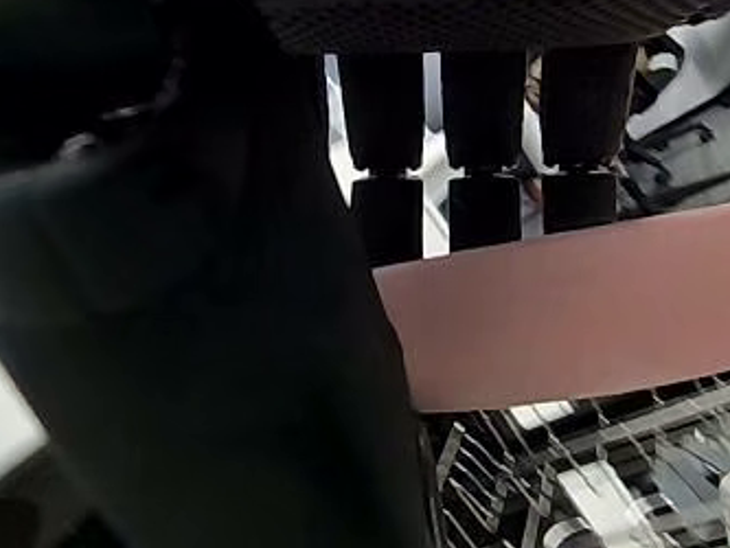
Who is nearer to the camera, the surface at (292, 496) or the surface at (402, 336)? Between the surface at (292, 496) and the surface at (402, 336), the one closer to the camera is the surface at (292, 496).
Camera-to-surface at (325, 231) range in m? From the viewpoint of this photo, the surface at (325, 231) is 0.061 metres away.
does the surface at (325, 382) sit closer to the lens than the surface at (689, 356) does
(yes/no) Yes
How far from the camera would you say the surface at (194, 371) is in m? From the look of it, the surface at (194, 371) is 0.060 metres from the camera.
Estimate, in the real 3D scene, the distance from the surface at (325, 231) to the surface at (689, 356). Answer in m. The estimated distance from the surface at (689, 356) to the surface at (325, 231) is 0.067 metres.
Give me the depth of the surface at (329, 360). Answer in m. The depth of the surface at (329, 360) is 0.065 metres.
